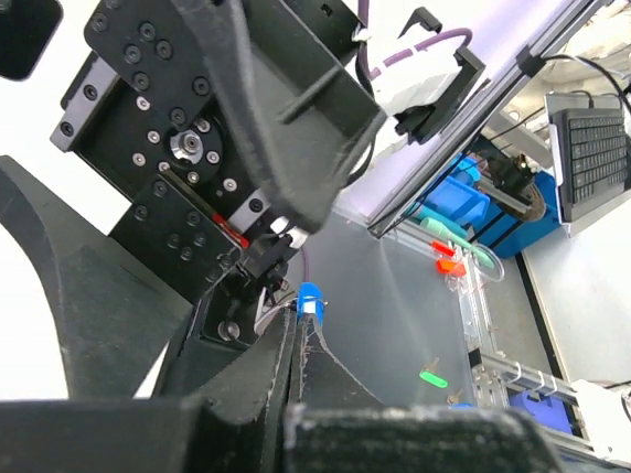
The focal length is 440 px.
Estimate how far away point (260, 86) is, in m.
0.120
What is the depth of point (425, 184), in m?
0.780
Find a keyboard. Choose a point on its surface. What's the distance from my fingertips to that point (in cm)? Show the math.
Where the fingertips would meet: pixel (297, 319), depth ~ 14.9 cm
Keyboard: pixel (590, 132), depth ~ 60.8 cm
Forward = object depth - fingertip depth = 60.8 - 14.9 = 45.9 cm
Right of the fingertips ~ 40.0 cm
Down from the fingertips ~ -21.1 cm
Distance = sqrt(forward**2 + right**2 + down**2) = sqrt(45.9**2 + 40.0**2 + (-21.1)**2) = 64.4 cm
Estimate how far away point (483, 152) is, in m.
1.397
